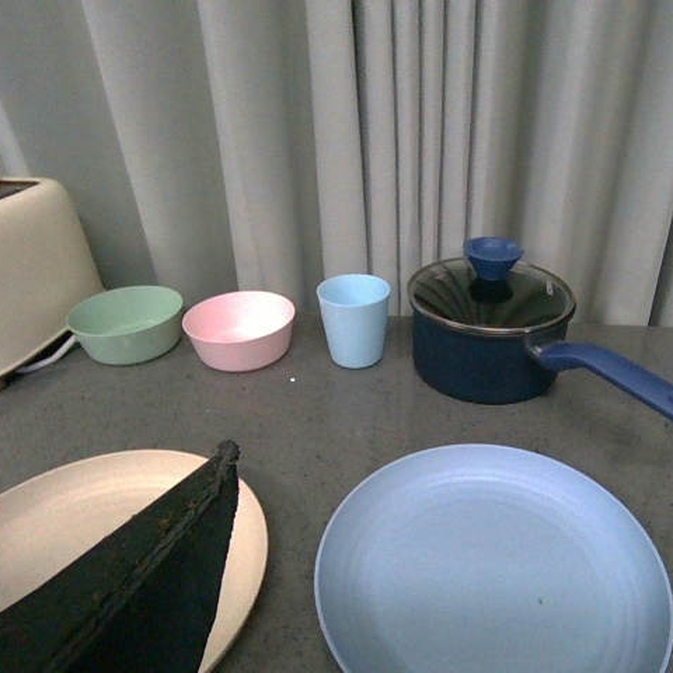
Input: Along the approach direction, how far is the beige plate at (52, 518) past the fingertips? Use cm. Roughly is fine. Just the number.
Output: 21
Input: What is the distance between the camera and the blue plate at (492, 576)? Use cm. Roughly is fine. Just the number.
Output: 38
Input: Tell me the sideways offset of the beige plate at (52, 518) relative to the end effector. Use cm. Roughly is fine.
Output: 28 to the left
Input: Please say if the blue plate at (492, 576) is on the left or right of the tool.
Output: right
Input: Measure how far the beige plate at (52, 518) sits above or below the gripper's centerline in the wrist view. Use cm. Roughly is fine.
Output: 24 down
